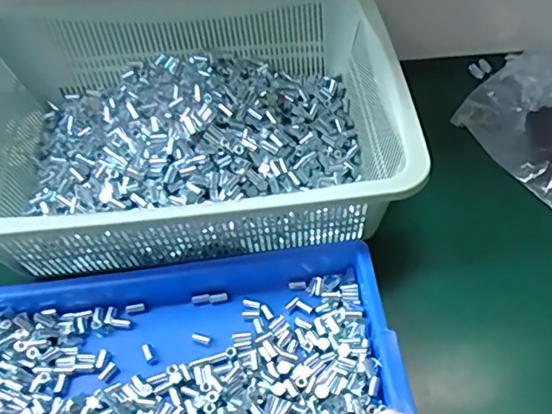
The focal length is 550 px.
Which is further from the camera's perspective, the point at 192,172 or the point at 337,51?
the point at 337,51

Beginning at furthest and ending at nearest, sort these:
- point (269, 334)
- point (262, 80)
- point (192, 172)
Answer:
1. point (262, 80)
2. point (192, 172)
3. point (269, 334)

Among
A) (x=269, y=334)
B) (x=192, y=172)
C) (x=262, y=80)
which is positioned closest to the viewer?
(x=269, y=334)

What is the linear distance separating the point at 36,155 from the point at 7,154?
0.03 m

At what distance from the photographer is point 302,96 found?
688 millimetres

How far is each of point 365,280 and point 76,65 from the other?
1.434ft

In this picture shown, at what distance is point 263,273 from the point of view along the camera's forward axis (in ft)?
1.76

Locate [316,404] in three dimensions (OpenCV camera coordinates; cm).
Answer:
(3.4, 16.6, 44.5)

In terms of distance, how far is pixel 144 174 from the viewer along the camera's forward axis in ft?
1.84

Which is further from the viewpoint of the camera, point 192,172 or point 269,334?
point 192,172

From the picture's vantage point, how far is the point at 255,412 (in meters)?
0.45

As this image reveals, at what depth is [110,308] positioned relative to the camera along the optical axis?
531mm

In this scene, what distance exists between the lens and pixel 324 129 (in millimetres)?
650

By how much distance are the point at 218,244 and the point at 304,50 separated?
29.3 cm

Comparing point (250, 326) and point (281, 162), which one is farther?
point (281, 162)

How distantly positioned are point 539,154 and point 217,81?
14.72 inches

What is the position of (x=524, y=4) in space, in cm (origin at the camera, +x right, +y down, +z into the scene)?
(33.9, -27.2, 74.1)

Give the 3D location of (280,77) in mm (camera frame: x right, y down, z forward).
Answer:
(10, -155, 705)

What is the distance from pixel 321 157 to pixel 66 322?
30.1 centimetres

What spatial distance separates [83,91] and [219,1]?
0.650ft

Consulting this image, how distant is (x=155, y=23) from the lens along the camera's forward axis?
69.2 cm

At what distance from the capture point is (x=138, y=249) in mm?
538

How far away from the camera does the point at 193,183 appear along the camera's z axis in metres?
0.55
